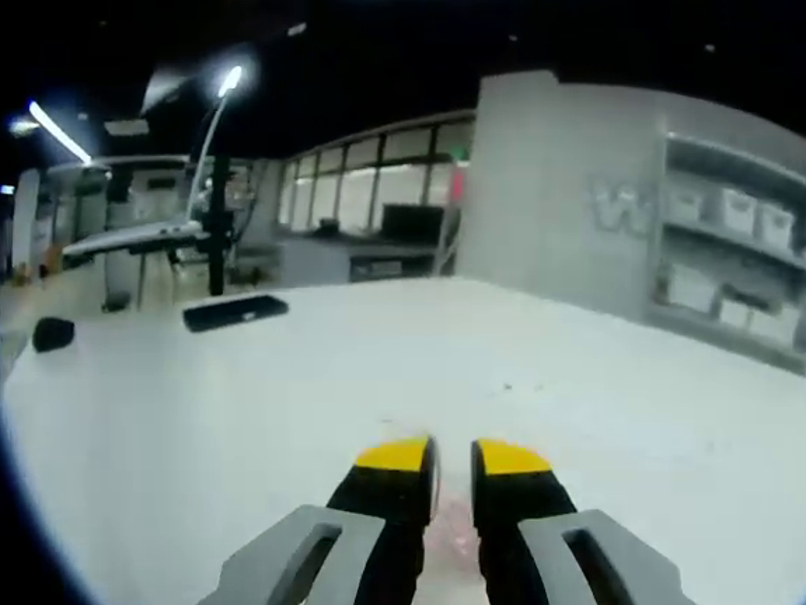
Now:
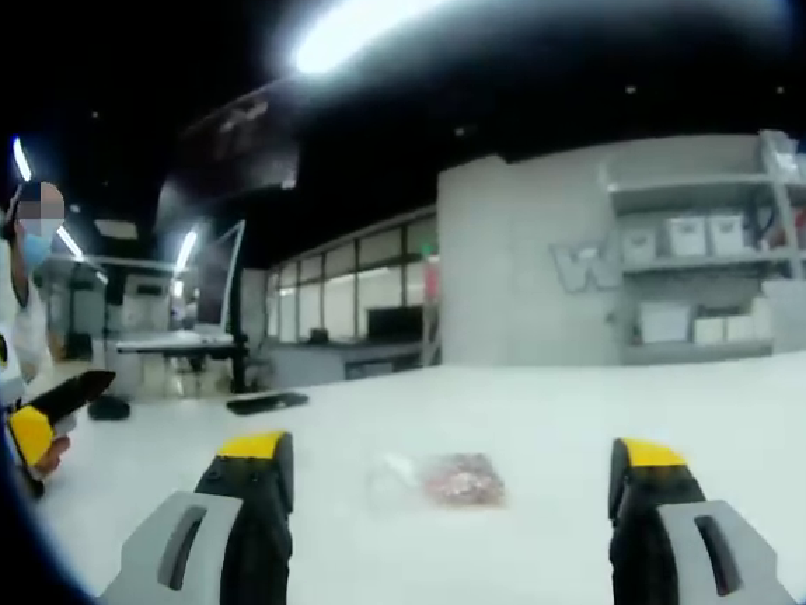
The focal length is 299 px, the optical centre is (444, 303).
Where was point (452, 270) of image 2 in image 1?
[480, 179]
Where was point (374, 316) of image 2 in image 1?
[391, 212]
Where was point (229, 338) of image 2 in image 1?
[194, 227]
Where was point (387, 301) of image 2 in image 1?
[407, 199]
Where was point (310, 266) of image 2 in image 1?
[330, 157]
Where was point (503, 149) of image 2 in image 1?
[559, 67]
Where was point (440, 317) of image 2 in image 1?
[461, 225]
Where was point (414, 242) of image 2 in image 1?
[444, 143]
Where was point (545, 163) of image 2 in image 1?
[601, 92]
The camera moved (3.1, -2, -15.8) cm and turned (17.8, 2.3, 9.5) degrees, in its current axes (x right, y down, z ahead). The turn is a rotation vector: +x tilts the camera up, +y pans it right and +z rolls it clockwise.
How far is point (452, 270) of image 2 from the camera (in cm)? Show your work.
In image 1: (480, 179)
Lens distortion: too large to triangulate
Depth by eye: about 291.7 cm
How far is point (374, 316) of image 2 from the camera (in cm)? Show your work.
In image 1: (391, 212)
Lens distortion: small
With the camera's turn undone = (391, 212) rotated by (-17.8, -2.3, -9.5) degrees = (374, 317)
Parallax in y = 317 - 316 = 1 px, too small to triangulate
Depth by eye: about 392.4 cm
